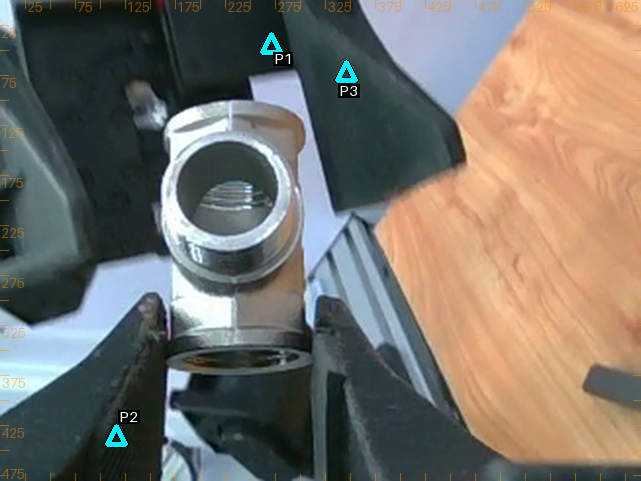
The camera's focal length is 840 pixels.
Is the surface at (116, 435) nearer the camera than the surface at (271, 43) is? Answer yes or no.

Yes

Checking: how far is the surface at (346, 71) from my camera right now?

0.248 m or so.

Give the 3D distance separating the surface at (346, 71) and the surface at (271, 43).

Looks like 0.042 m.

